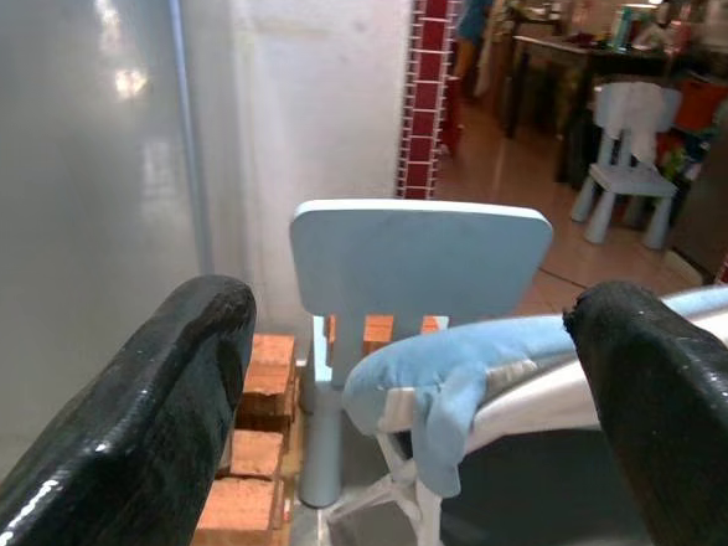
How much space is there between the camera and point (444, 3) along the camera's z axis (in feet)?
2.878

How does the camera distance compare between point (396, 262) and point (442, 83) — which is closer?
point (396, 262)

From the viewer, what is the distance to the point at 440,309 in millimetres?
770

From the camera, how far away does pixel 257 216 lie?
1030 mm

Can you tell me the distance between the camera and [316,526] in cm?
93.8

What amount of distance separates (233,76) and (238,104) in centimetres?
5.0

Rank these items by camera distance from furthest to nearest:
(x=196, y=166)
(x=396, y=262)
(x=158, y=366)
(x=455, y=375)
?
(x=396, y=262)
(x=196, y=166)
(x=455, y=375)
(x=158, y=366)

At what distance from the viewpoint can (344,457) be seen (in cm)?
106.0

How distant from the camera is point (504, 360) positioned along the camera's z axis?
38.5 centimetres

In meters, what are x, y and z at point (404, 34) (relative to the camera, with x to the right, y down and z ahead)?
(0.074, -0.427, 0.895)

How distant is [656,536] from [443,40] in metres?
0.942

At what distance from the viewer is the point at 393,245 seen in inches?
27.40

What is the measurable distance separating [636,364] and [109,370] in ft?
0.256

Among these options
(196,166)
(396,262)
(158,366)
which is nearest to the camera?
(158,366)

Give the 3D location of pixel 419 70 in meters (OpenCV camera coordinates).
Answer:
(0.102, -0.370, 0.912)

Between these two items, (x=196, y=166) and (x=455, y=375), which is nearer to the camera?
(x=455, y=375)

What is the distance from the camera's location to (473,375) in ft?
1.223

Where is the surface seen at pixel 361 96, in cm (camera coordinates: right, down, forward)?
(-0.4, -33.1, 94.0)

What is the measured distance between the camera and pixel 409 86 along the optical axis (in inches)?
36.43

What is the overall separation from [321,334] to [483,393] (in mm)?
661

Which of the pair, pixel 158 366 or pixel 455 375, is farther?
pixel 455 375

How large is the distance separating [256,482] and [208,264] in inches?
15.13

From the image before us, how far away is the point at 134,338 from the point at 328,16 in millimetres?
929
